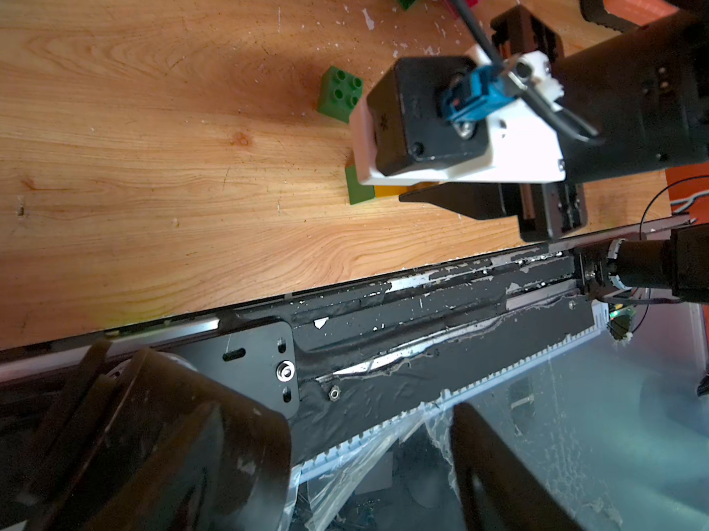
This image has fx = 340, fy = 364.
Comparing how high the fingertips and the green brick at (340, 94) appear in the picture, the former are lower.
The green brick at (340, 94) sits 24 cm from the gripper's fingertips.
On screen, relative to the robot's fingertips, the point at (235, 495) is lower.
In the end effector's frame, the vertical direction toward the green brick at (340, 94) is up.
